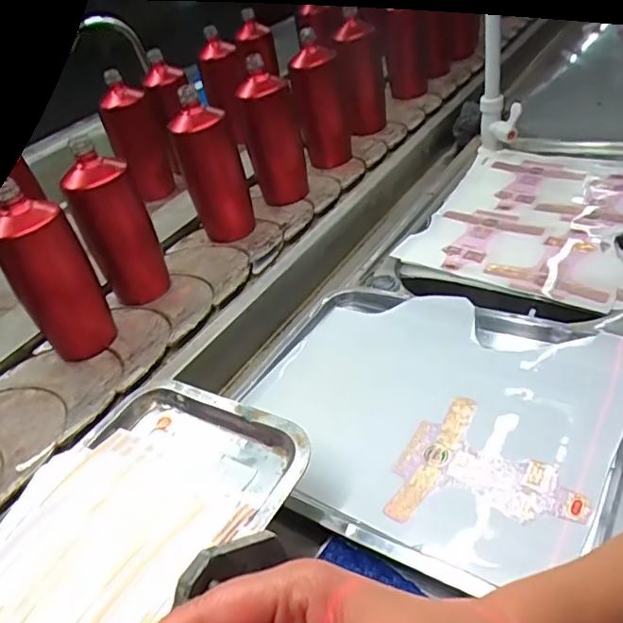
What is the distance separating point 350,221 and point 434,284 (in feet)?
0.52

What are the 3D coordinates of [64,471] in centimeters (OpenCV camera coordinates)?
(-20.6, 13.4, 46.3)

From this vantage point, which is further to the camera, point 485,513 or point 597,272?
point 597,272

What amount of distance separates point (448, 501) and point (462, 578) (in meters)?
0.07

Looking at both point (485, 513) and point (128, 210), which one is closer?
point (485, 513)

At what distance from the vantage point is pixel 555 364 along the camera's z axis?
0.52 metres

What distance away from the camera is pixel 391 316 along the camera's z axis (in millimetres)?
625

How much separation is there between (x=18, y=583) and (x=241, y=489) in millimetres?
168

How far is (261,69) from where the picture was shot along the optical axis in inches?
31.38

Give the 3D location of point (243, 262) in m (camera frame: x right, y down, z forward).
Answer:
(-0.092, -0.066, 0.748)

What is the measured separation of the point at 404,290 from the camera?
0.65 metres

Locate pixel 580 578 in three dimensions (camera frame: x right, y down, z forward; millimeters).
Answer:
(114, 113, 235)

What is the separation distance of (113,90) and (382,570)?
0.87 metres

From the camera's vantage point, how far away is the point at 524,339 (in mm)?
546

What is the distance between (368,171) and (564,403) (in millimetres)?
557

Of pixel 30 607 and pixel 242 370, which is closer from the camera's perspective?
pixel 30 607

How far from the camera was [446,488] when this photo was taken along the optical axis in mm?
441

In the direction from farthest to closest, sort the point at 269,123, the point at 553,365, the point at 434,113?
the point at 434,113, the point at 269,123, the point at 553,365

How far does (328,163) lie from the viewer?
979mm

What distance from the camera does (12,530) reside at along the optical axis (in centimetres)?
43.1

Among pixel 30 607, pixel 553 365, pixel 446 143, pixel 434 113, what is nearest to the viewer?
pixel 30 607

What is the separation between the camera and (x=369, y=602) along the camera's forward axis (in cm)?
19.6

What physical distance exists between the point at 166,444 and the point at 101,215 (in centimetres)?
32.7
